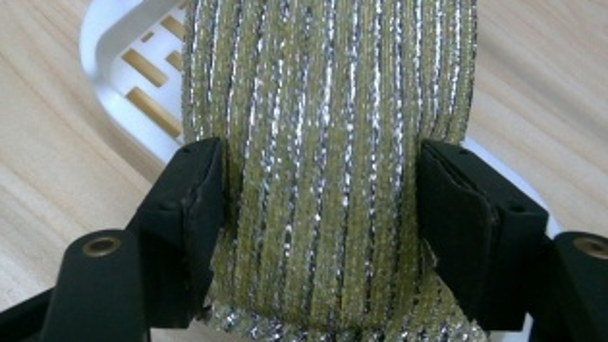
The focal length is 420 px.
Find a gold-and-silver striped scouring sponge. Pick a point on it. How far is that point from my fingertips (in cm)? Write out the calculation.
Where the fingertips would meet: at (316, 169), depth: about 11.2 cm
Gold-and-silver striped scouring sponge: at (332, 12), depth: about 8.9 cm
Ahead = object depth - fingertip depth = 8.9 - 11.2 = -2.3 cm
Right of the fingertips: about 0.2 cm
Down from the fingertips: about -3.4 cm
Straight-line distance = sqrt(ahead^2 + right^2 + down^2) = sqrt((-2.3)^2 + 0.2^2 + (-3.4)^2) = 4.1 cm
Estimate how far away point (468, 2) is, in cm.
9.4
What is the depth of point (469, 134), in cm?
16.1
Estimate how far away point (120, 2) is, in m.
0.132
